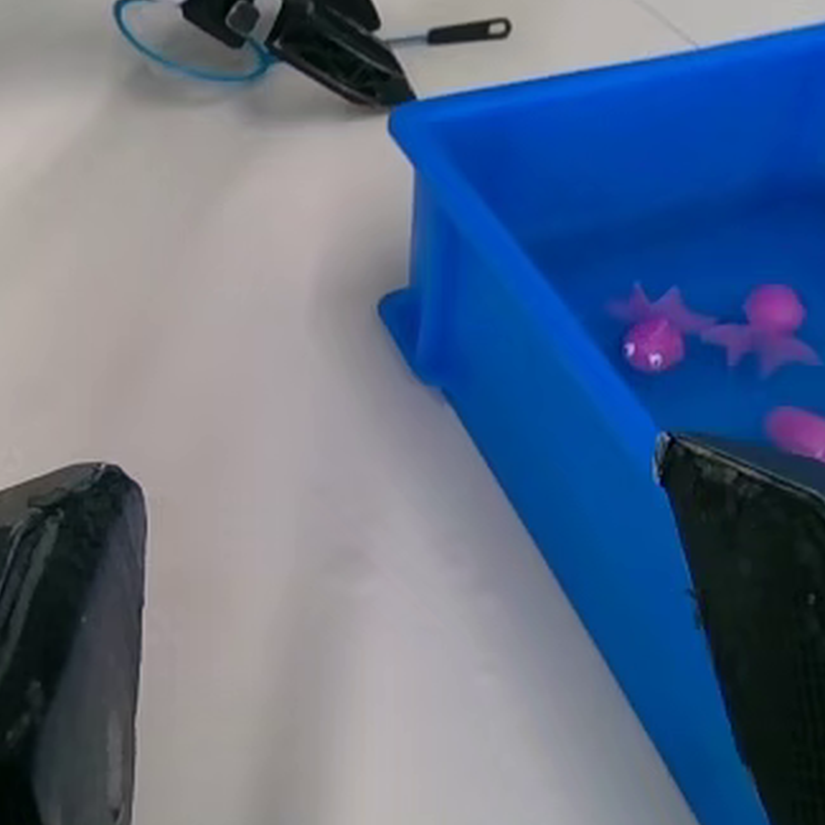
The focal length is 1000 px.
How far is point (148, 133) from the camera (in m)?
0.436
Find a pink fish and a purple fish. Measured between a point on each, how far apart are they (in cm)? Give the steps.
Pink fish: at (775, 313), depth ≈ 31.9 cm
Purple fish: at (651, 346), depth ≈ 31.0 cm
Gap across the image ≈ 4.5 cm
Depth gap = 31.9 − 31.0 = 0.9 cm
Straight-line distance = √(gap across the image² + depth gap²) = √(4.5² + 0.9²) = 4.6 cm
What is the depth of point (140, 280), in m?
0.373
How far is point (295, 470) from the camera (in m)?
0.312
